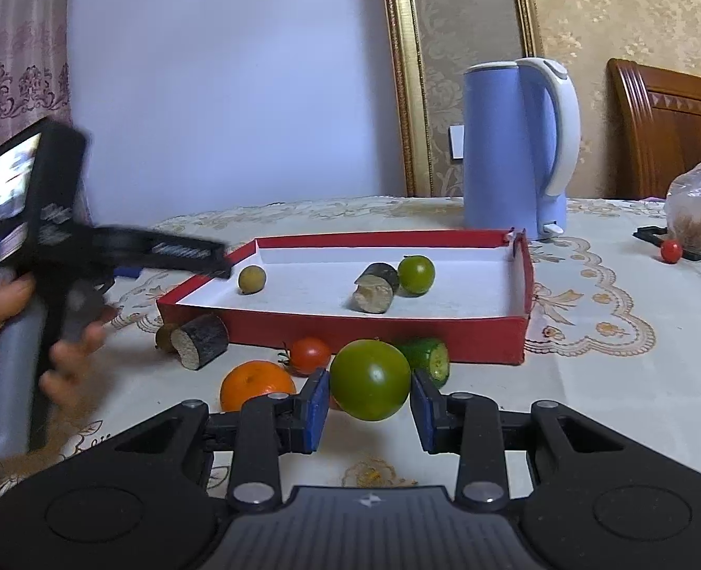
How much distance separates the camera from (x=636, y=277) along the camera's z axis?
317mm

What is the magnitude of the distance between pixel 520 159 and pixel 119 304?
0.533m

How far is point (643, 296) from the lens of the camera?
0.281m

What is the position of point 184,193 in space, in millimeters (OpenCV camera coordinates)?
(-562, -307, 1217)

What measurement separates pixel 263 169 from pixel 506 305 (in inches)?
39.70

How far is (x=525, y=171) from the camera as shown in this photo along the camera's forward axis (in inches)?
17.00

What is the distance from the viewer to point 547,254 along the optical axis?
0.404 metres

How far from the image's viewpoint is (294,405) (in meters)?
0.102

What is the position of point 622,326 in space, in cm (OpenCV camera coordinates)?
(20.9, 3.2, 24.8)

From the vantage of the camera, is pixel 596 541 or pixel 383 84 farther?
pixel 383 84

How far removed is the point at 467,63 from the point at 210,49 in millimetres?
788

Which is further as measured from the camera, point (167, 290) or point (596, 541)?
point (167, 290)

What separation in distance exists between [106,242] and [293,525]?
19.7 centimetres

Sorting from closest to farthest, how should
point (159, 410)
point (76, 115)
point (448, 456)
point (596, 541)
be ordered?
point (596, 541), point (448, 456), point (159, 410), point (76, 115)

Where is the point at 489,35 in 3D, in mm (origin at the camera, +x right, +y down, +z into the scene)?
(359, -662, 835)

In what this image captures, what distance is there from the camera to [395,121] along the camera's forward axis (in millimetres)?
1043

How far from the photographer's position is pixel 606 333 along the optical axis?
246mm

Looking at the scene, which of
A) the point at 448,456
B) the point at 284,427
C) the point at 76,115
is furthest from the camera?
the point at 76,115

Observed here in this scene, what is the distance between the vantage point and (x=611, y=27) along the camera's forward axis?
774 mm

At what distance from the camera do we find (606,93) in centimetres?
85.9

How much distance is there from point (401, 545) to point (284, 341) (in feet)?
0.821

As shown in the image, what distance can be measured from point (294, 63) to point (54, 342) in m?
1.089

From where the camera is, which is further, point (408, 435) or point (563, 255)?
point (563, 255)
